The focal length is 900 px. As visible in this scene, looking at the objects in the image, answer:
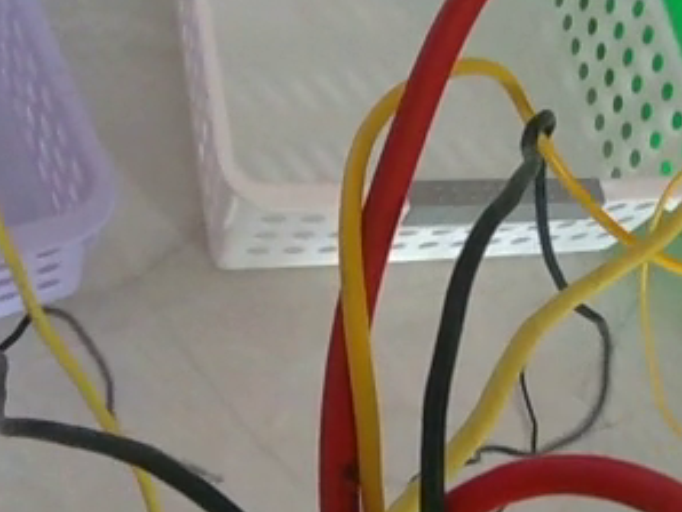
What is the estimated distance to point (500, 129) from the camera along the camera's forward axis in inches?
17.36

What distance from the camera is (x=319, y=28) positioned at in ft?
1.437

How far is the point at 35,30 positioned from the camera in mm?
300

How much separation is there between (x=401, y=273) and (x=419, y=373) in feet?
0.150

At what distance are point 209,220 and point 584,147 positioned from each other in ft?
0.628

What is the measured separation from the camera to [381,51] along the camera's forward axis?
0.442 meters

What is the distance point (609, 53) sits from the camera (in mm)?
427

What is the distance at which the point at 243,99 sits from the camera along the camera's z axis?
408 millimetres

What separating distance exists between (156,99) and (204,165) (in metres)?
0.053

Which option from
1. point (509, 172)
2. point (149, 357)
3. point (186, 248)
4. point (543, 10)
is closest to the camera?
point (149, 357)

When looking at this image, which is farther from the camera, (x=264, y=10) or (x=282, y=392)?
(x=264, y=10)

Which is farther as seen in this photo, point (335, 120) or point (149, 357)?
point (335, 120)

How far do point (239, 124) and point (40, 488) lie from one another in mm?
175

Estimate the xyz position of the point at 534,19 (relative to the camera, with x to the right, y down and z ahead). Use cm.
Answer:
(10.1, -12.3, 47.3)

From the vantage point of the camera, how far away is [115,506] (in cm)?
32.1

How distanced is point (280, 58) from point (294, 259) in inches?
4.24

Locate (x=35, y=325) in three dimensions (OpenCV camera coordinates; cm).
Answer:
(-11.2, 2.6, 33.2)

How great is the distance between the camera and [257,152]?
39.8cm

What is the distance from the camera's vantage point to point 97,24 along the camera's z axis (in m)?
0.409

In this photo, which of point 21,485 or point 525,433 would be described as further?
point 525,433

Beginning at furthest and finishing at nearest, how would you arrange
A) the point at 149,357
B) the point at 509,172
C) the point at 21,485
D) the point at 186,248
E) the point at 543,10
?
the point at 543,10
the point at 509,172
the point at 186,248
the point at 149,357
the point at 21,485

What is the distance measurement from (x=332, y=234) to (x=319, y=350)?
0.052 m

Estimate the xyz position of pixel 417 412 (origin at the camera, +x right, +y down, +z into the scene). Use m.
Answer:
(0.032, 0.065, 0.370)
